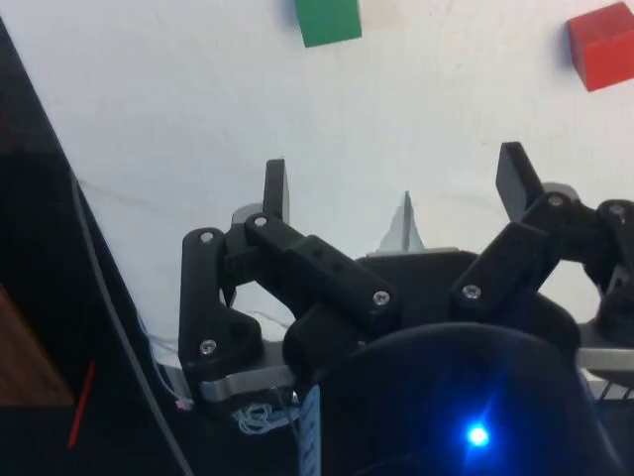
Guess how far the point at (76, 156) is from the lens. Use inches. 26.4
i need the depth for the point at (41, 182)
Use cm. 146.7
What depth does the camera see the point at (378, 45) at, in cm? 57.0
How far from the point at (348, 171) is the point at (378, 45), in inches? 6.1
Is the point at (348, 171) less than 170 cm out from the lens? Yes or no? Yes.
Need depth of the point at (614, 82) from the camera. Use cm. 54.3
